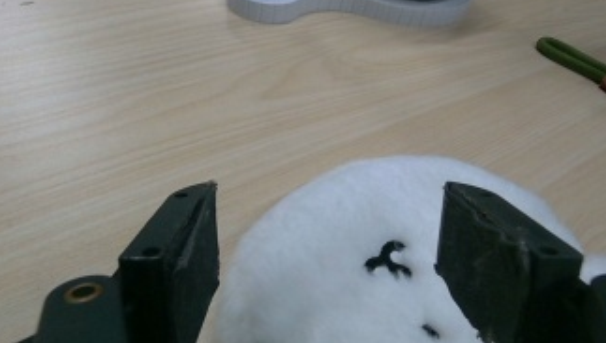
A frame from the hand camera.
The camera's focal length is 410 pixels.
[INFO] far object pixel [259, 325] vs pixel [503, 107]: pixel [503, 107]
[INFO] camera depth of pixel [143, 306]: 6.8 cm
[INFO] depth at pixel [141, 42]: 26.3 cm
